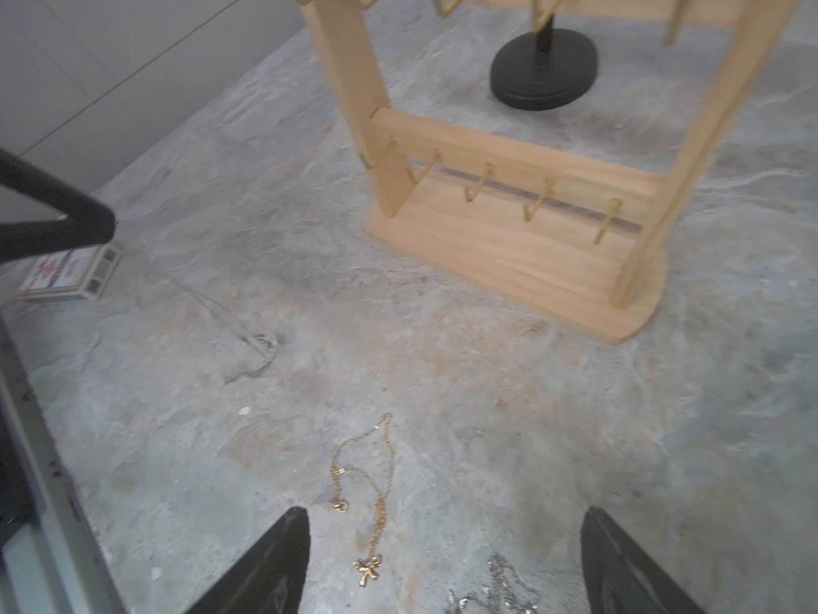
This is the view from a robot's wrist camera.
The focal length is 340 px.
Q: Does reaching the black round-footed stand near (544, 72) mean moving the hand left or right?
A: right
Q: Give the up/down error between the gripper's forward axis and the black round-footed stand, measured in the wrist camera view. In millimetres, please. Roughly is fine.
A: up: 150 millimeters
Q: Work out how far the black round-footed stand is from the camera's viewpoint. In millimetres, please. Roughly is fine.
A: 374 millimeters
